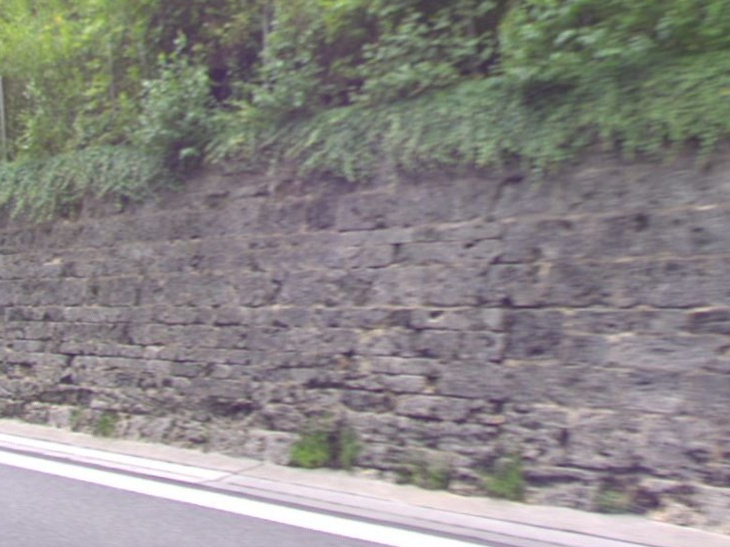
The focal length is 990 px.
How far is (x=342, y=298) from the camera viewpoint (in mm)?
8006

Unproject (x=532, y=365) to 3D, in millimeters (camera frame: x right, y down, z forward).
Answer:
(1122, 597, 6650)

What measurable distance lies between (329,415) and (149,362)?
2.51 meters

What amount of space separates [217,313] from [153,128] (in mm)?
2253

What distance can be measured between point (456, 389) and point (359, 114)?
263 centimetres

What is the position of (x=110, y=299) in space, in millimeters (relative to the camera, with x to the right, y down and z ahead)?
(-2603, 264, 10234)

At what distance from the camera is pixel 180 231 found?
9.73 meters

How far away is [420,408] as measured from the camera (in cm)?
721

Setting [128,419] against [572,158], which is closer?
[572,158]

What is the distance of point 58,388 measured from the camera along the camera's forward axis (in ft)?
34.1

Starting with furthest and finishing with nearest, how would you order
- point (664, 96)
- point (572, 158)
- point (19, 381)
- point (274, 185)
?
point (19, 381) > point (274, 185) > point (572, 158) > point (664, 96)

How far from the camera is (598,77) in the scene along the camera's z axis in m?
6.85

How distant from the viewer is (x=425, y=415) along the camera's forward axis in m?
7.14

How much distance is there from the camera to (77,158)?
11223 mm

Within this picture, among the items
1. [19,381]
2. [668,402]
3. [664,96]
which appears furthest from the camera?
[19,381]

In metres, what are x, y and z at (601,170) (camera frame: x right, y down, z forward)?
(1.61, -0.68, 6.75)

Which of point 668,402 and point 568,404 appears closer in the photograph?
point 668,402

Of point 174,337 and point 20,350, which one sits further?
point 20,350

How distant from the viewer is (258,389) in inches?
331

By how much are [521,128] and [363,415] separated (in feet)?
7.85

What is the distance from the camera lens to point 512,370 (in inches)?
266

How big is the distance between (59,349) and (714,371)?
714cm

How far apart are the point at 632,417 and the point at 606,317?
0.67 m
